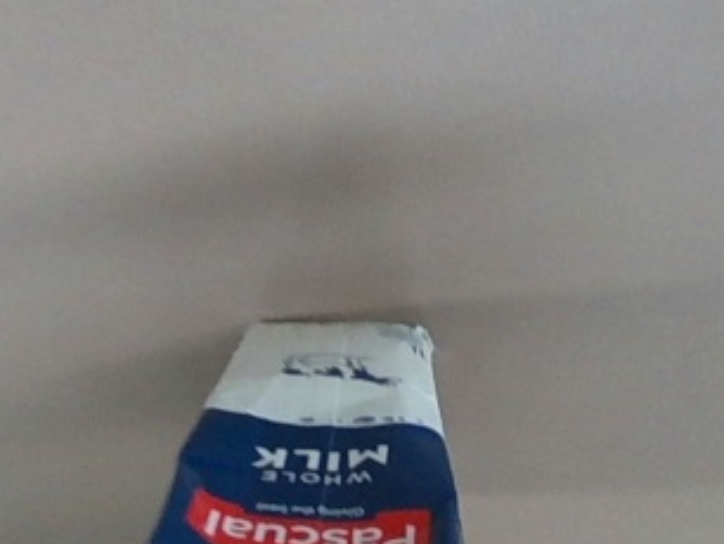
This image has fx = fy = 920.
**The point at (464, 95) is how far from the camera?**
The point at (464, 95) sits about 0.341m away.

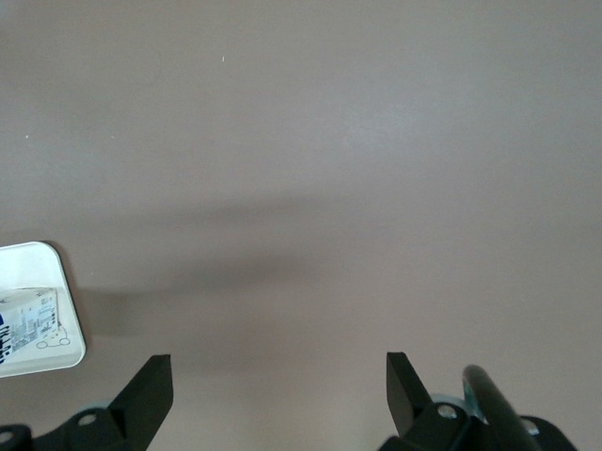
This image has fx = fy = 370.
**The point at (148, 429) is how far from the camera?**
The point at (148, 429) sits about 0.126m away.

